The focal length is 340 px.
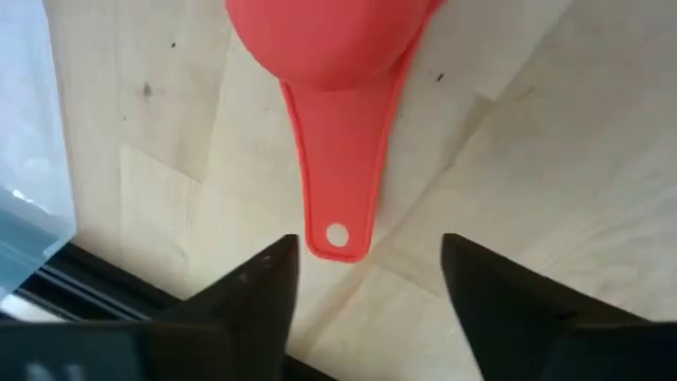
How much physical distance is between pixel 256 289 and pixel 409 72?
3.52 inches

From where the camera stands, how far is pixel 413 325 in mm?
195

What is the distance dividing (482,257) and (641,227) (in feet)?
0.287

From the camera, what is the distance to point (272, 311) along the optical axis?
0.077 meters

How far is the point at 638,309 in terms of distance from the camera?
0.480 feet

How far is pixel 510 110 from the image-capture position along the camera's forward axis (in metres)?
0.117

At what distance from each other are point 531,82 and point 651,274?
0.096 meters

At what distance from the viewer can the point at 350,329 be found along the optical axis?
0.213 meters

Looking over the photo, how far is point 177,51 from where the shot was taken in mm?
140

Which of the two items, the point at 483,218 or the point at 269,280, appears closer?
the point at 269,280

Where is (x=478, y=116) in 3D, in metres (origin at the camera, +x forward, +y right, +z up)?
(0.121, 0.049, 0.027)

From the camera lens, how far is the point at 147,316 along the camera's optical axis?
0.238 m

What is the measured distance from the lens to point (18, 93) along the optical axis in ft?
0.578

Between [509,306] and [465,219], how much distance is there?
0.257 ft

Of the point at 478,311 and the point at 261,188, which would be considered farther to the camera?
the point at 261,188

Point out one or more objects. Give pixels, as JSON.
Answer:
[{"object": "red measuring cup", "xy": [330, 43]}]

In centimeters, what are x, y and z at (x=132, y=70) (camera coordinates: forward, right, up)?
(15.2, -9.3, 5.5)

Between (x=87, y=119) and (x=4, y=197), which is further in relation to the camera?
(x=4, y=197)
